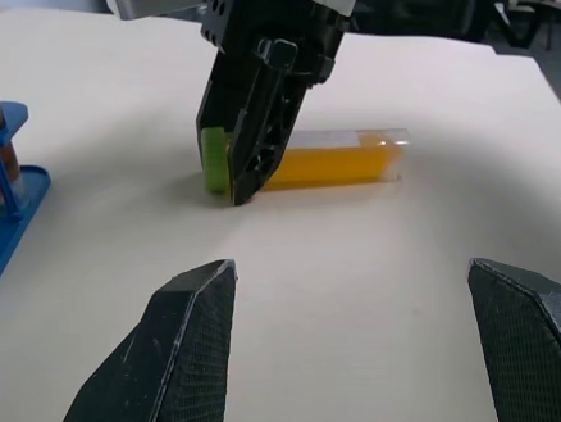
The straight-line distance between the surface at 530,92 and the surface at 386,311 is 12.6 inches.
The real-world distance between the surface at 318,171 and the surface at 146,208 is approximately 3.6 inches.
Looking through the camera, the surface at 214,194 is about 10.7 inches away.
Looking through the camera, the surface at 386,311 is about 7.7 inches away.
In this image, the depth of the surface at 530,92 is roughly 16.8 inches.
